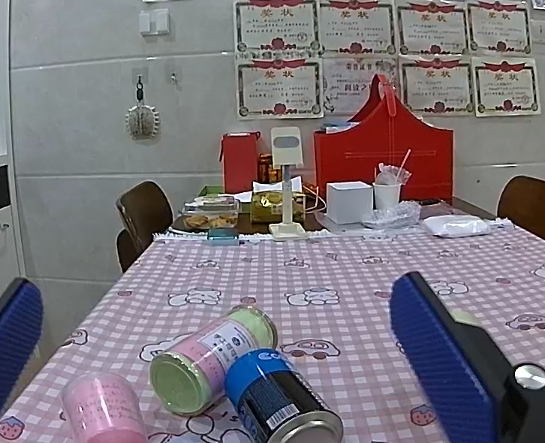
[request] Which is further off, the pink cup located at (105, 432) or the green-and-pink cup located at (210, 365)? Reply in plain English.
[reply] The green-and-pink cup, by depth.
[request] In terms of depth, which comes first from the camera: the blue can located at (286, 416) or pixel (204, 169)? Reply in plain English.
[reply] The blue can located at (286, 416), by the look of it.
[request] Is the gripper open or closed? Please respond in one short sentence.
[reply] The gripper is open.
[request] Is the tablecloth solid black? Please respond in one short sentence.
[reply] No, the tablecloth is not solid black.
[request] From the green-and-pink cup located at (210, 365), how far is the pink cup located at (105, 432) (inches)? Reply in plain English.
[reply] About 4.8 in.
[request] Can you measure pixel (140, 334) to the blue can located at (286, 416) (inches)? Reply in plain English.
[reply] Estimated: 12.2 in.
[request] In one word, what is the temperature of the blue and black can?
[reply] Unknown
